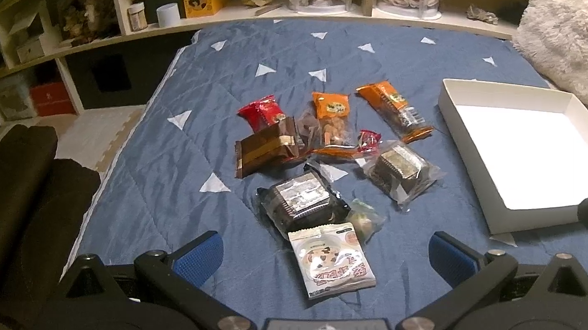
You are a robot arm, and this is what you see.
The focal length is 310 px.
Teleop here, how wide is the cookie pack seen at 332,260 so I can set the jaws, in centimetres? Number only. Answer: 6.3
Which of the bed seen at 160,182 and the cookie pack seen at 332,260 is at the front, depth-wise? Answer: cookie pack
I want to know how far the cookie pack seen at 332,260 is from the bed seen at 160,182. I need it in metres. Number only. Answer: 0.232
